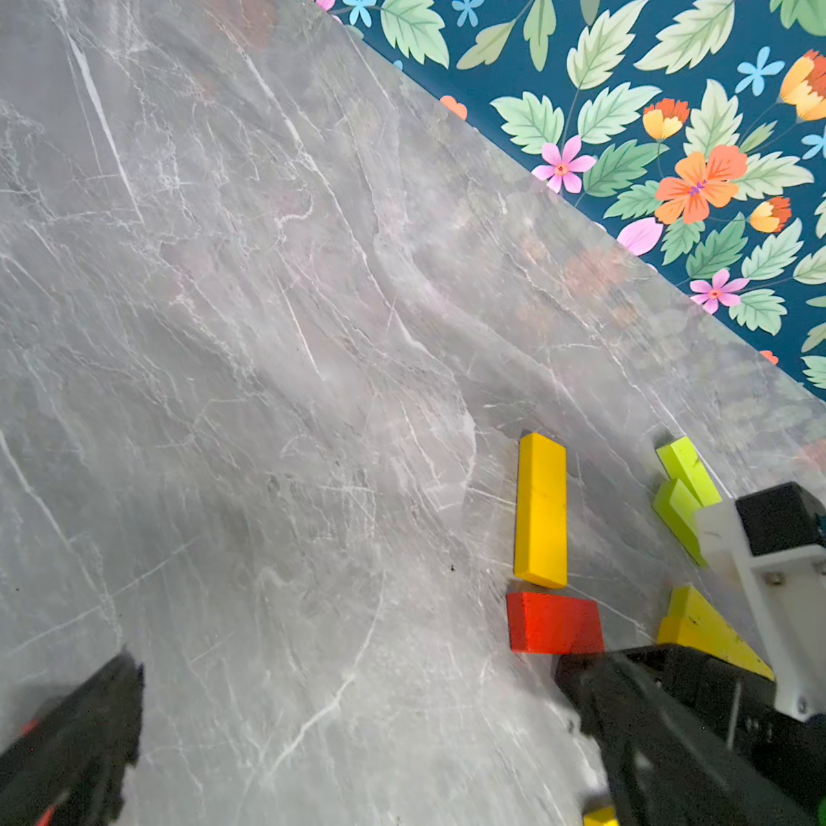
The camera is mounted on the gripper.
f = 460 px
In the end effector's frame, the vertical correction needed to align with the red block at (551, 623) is 130 millimetres down.
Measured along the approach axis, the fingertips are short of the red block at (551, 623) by 123 millimetres.
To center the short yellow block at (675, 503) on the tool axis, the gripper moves 229 millimetres right and 127 millimetres down.
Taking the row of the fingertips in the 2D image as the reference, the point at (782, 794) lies below it.
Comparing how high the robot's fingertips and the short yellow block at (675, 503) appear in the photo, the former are lower.
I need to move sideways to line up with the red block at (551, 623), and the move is 100 millimetres right.
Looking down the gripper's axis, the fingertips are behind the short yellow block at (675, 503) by 225 millimetres.
